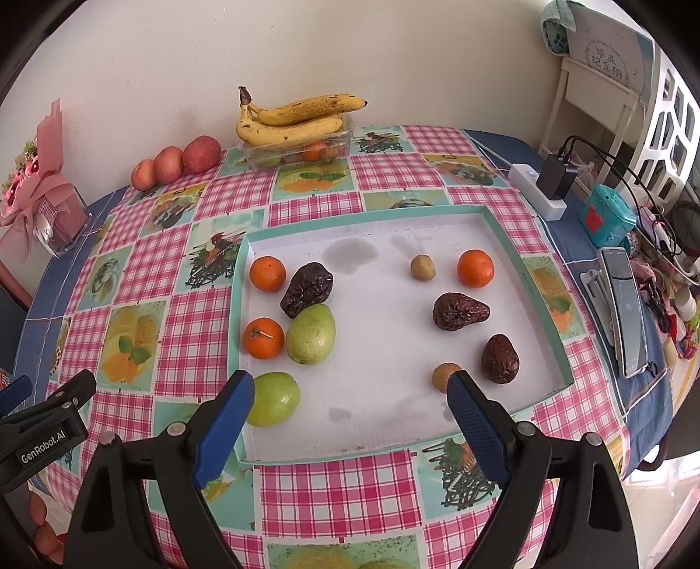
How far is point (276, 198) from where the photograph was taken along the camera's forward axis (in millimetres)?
341

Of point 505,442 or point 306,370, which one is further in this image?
point 306,370

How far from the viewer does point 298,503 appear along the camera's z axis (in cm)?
16.3

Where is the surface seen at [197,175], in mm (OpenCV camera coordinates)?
(-297, -245, 424)

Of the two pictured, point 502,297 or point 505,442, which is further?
point 502,297

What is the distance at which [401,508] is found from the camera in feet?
0.514

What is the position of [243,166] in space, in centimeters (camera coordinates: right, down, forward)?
(-19.1, -24.3, 41.7)

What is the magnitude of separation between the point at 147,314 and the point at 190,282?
72mm

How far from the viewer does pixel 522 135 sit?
475mm

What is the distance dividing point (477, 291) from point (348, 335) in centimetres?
14.1

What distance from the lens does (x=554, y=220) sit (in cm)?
31.2

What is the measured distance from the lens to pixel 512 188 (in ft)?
1.112

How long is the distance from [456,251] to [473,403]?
0.774 ft

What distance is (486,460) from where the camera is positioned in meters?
0.067

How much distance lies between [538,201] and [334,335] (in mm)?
371

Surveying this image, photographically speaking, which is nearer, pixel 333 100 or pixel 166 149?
pixel 333 100

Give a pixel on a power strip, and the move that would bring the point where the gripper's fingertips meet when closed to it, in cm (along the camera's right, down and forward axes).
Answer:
[538,197], offset (29.3, -19.8, 18.9)

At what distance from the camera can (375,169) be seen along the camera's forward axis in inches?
14.56
